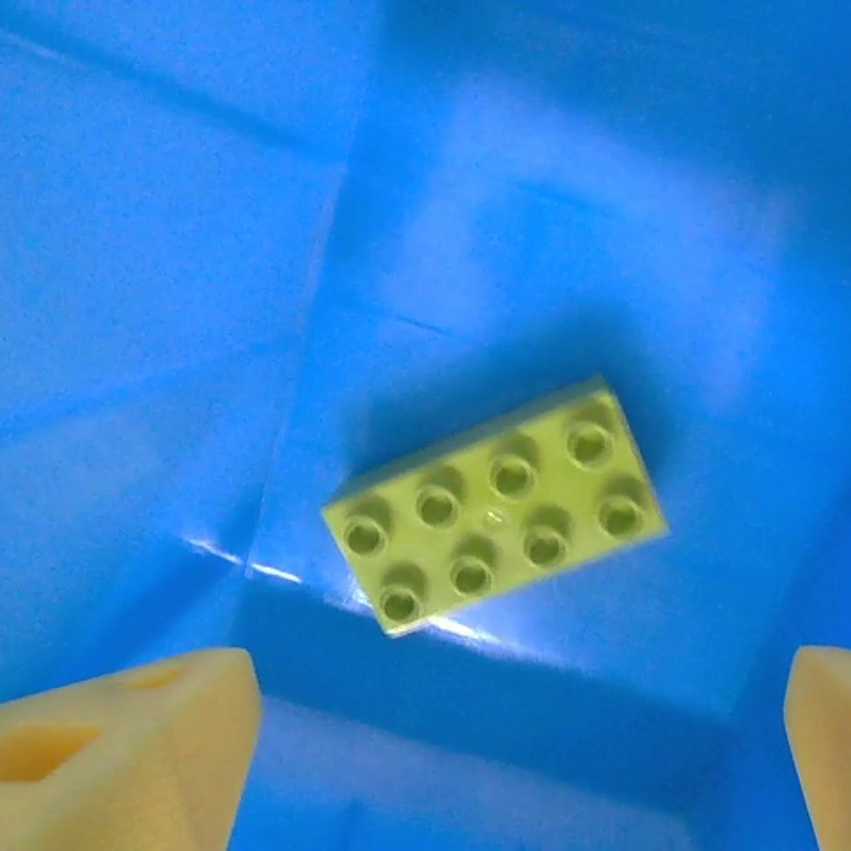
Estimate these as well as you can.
longest side of the lime green plastic brick near (539, 491): 6.4 cm
width of the lime green plastic brick near (539, 491): 3.4 cm
the bright blue plastic bin near (382, 187) depth from viewpoint: 14.5 cm
